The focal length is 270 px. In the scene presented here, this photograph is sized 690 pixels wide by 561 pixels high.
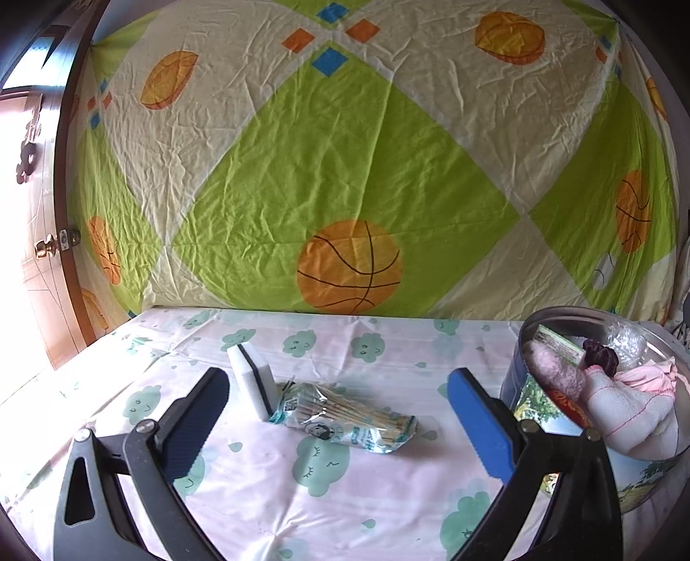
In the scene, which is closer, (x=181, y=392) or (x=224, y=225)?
(x=181, y=392)

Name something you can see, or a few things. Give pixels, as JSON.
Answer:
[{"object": "round metal tin", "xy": [561, 421]}, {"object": "wooden door", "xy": [30, 216]}]

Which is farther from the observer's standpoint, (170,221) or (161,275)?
(161,275)

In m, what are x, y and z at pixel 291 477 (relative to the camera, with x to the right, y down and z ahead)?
(-0.034, 0.135, 0.160)

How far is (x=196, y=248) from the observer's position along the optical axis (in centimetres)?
38.3

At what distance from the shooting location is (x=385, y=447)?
16.4 centimetres

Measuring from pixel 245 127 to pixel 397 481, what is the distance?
1.402 feet

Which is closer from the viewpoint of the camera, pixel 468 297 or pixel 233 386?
pixel 233 386

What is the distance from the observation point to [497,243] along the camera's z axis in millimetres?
314

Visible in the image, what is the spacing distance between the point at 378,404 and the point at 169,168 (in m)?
0.457

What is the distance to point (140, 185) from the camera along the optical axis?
35.2cm

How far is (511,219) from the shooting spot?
0.961 ft

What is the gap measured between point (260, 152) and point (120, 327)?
42.8 cm

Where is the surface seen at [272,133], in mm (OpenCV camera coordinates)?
(-86, -214, 294)

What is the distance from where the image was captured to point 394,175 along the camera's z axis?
0.293 meters

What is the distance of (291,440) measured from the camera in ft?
0.638

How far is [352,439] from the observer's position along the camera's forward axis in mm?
186

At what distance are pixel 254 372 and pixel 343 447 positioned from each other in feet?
0.314
